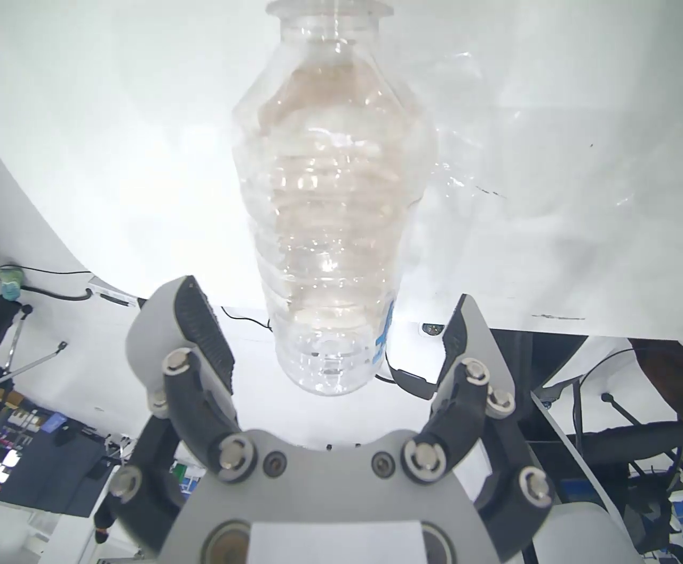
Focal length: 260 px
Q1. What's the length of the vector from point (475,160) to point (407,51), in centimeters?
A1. 5.1 cm or so.

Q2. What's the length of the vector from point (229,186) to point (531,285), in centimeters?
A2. 18.5 cm or so.

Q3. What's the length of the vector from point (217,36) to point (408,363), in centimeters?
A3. 76.9 cm or so.

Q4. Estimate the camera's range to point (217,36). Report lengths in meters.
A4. It's about 0.087 m away.

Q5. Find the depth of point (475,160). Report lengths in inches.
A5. That's 4.3 in.

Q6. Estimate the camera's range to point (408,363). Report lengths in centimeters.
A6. Somewhere near 73.5 cm.

